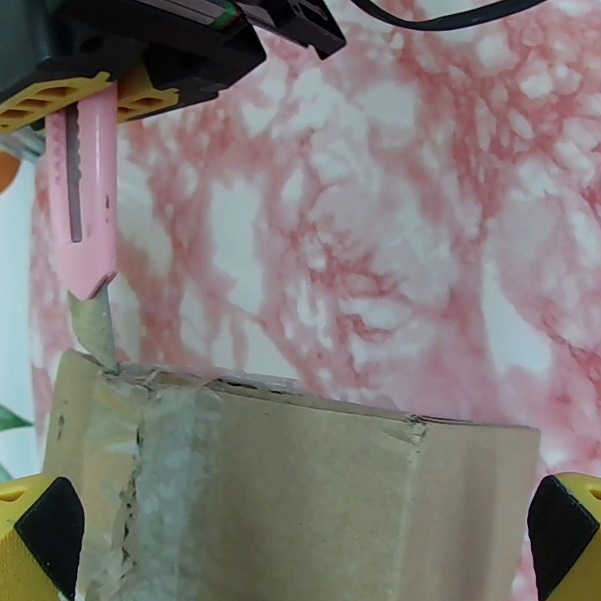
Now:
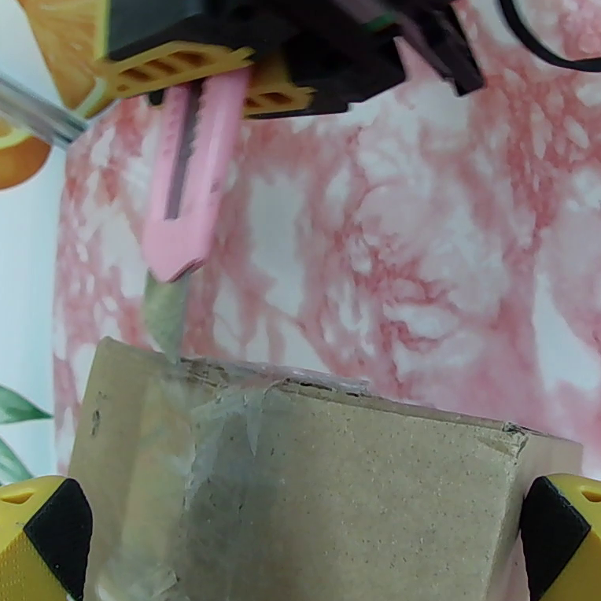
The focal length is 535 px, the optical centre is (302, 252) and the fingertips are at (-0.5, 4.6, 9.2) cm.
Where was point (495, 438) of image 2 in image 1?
[397, 428]
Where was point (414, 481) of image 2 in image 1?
[326, 468]
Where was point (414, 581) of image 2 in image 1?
[333, 561]
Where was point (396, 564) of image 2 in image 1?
[316, 545]
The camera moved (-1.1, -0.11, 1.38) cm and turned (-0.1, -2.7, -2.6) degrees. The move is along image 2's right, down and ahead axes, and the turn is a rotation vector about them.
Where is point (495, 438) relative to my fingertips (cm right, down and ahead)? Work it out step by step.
Same point in image 1: (397, 428)
Lens distortion: too large to triangulate
Depth ≈ 8.6 cm
Right of the camera ≈ 3.4 cm
Down from the camera ≈ 3.3 cm
Offset = (right, down, depth) - fingertips = (3.4, 3.3, 8.6) - (-0.5, 4.6, 9.2) = (3.9, -1.3, -0.6) cm
If I closed now, would that point be between the fingertips? maybe
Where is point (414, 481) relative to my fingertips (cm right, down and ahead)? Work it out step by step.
Same point in image 1: (326, 468)
Lens distortion: too large to triangulate
Depth ≈ 9.2 cm
Right of the camera ≈ 2.1 cm
Down from the camera ≈ 4.3 cm
Offset = (right, down, depth) - fingertips = (2.1, 4.3, 9.2) - (-0.5, 4.6, 9.2) = (2.6, -0.3, 0.0) cm
If I closed now, would that point be between the fingertips? maybe
